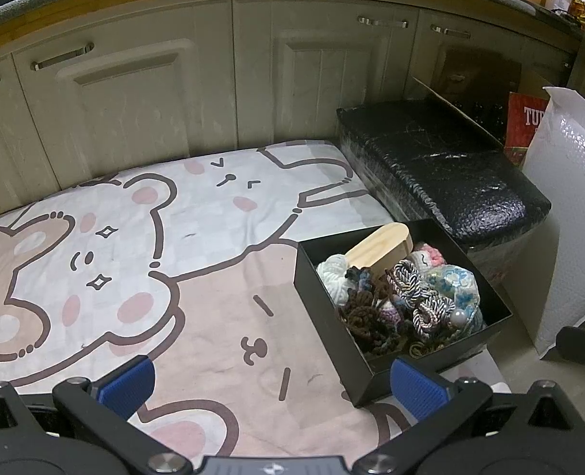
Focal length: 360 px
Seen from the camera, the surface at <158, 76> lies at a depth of 50 cm.
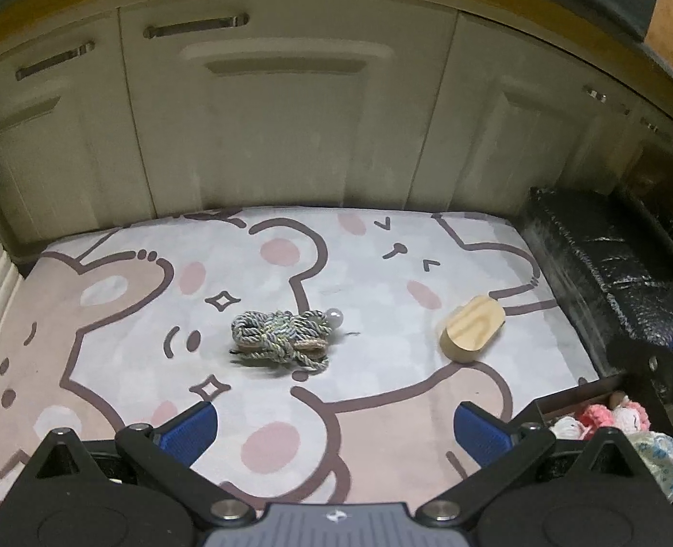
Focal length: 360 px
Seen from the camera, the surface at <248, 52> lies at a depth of 31 cm.
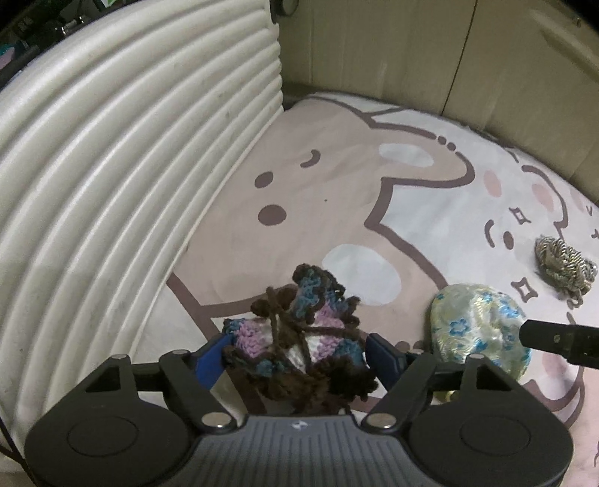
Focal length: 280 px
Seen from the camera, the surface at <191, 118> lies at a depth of 18 cm.
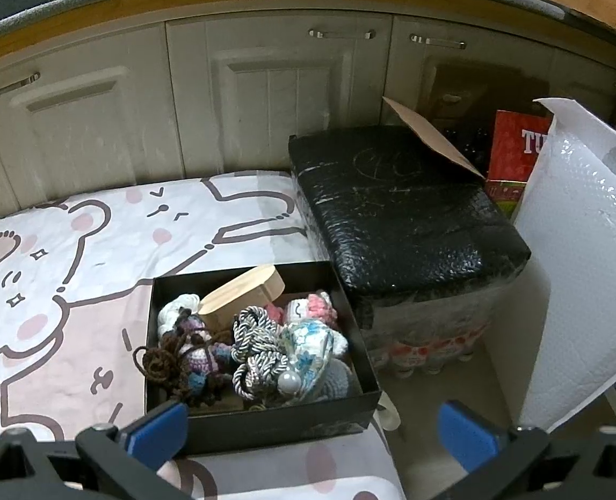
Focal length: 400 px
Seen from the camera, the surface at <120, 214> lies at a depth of 61 cm.
